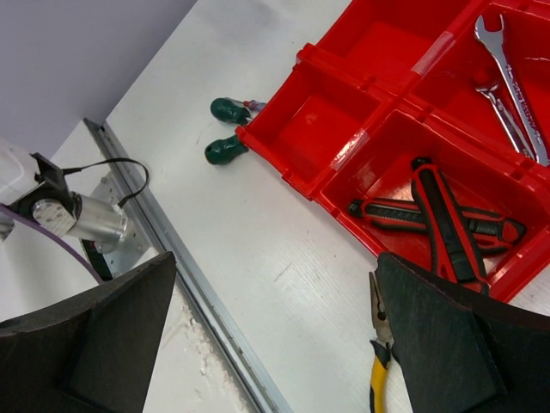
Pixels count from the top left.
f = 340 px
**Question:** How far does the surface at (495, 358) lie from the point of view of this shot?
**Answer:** 6.9cm.

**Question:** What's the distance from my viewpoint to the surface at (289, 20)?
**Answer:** 51.6cm.

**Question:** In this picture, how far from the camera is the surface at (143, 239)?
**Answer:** 51.9cm.

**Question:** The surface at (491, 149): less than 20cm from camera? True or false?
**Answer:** False.

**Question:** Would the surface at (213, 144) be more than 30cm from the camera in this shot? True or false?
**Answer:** True.

